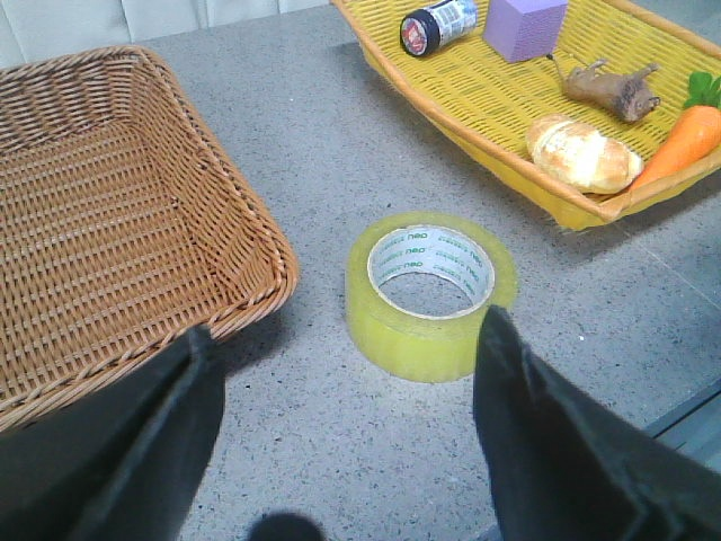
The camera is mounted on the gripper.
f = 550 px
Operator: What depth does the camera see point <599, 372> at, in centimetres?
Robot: That's 35.9 centimetres.
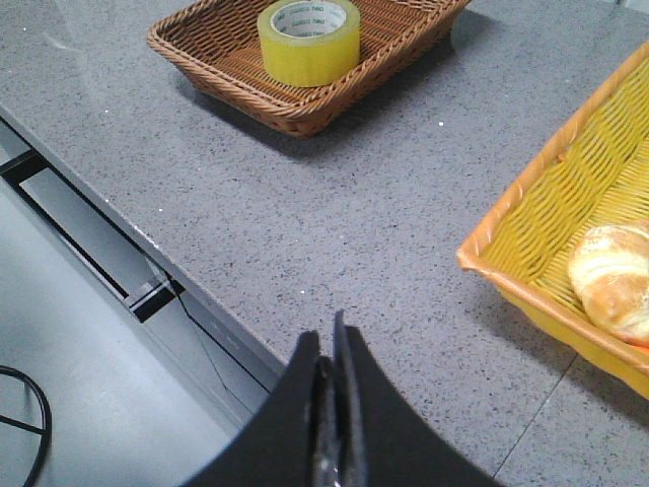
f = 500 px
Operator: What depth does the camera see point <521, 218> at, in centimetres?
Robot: That's 34.8 centimetres.
